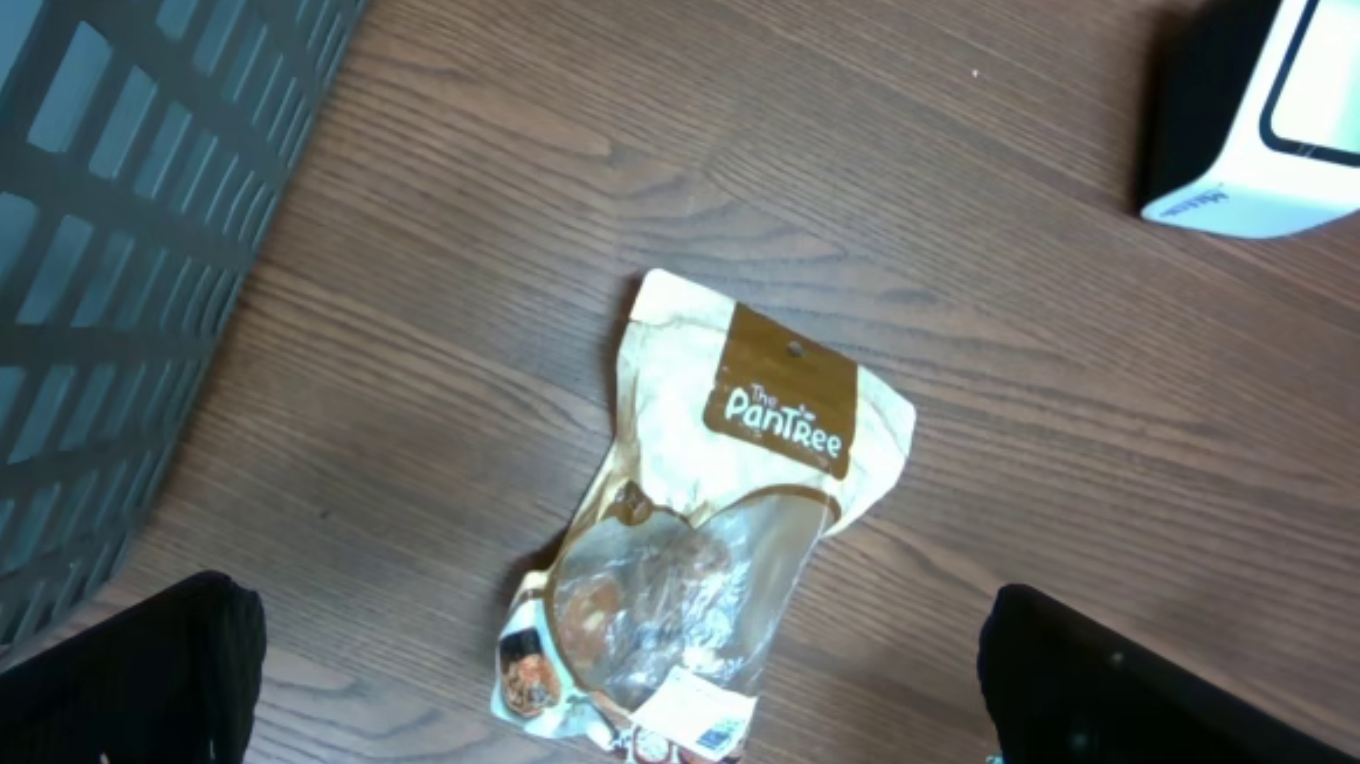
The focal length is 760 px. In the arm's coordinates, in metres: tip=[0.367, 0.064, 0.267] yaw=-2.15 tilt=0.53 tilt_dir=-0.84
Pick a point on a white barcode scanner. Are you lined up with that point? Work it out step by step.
White barcode scanner: pixel (1253, 160)
Where the gripper would land: (527, 449)
Gap right in the image ≈ 0.335 m
Gap up in the image ≈ 0.140 m
Image right, in the arm's axes = (cos(yaw), sin(yaw)) = (cos(-2.15), sin(-2.15)) = (-0.547, -0.837)
Image up, in the arm's axes = (-sin(yaw), cos(yaw)) = (0.837, -0.547)
Move = gap right × image right + gap up × image up = 0.335 × (-0.547, -0.837) + 0.140 × (0.837, -0.547) = (-0.066, -0.357) m
New position = tip + move = (0.367, 0.064) + (-0.066, -0.357) = (0.301, -0.293) m
Distance to move = √((-0.066)² + (-0.357)²) = 0.363 m
Lined up (within 0.02 m)? 0.363 ≥ 0.02, so no
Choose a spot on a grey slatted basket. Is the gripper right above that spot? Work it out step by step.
Grey slatted basket: pixel (101, 59)
Where the gripper would land: (527, 449)
Gap right in the image ≈ -0.100 m
Gap up in the image ≈ 0.098 m
Image right, in the arm's axes = (cos(yaw), sin(yaw)) = (cos(-2.15), sin(-2.15)) = (-0.547, -0.837)
Image up, in the arm's axes = (-sin(yaw), cos(yaw)) = (0.837, -0.547)
Move = gap right × image right + gap up × image up = -0.100 × (-0.547, -0.837) + 0.098 × (0.837, -0.547) = (0.137, 0.030) m
New position = tip + move = (0.367, 0.064) + (0.137, 0.030) = (0.504, 0.094) m
Distance to move = √(0.137² + 0.030²) = 0.140 m
Lined up (within 0.02 m)? 0.140 ≥ 0.02, so no
